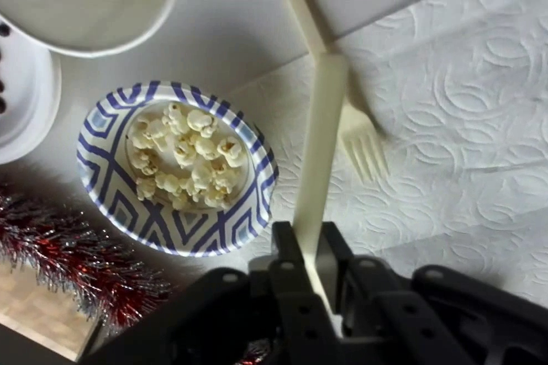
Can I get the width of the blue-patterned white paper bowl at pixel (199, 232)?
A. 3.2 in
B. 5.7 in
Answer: B
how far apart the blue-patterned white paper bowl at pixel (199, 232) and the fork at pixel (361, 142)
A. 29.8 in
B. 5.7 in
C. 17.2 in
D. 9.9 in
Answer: B
